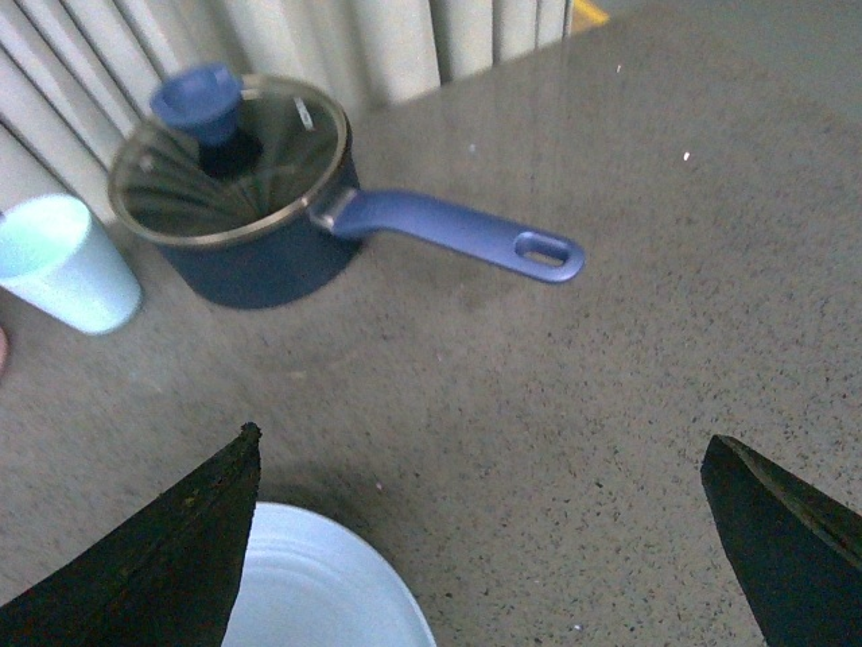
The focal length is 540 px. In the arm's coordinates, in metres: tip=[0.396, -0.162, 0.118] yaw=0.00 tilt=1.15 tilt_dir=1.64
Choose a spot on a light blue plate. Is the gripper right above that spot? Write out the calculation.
Light blue plate: at (317, 593)
Going straight down, the gripper lands at: (505, 617)
Offset right in the picture ~ -0.098 m
Offset up in the picture ~ 0.009 m
Picture right, in the arm's axes = (cos(yaw), sin(yaw)) = (cos(0.00), sin(0.00)) = (1.000, 0.000)
Picture up, in the arm's axes = (-sin(yaw), cos(yaw)) = (0.000, 1.000)
Move = offset right * picture right + offset up * picture up = -0.098 * (1.000, 0.000) + 0.009 * (0.000, 1.000) = (-0.098, 0.009) m
New position = tip + move = (0.396, -0.162) + (-0.098, 0.009) = (0.298, -0.153) m
Length of the move = sqrt((-0.098)**2 + 0.009**2) = 0.098 m
Lined up (within 0.02 m)? 0.098 >= 0.02, so no
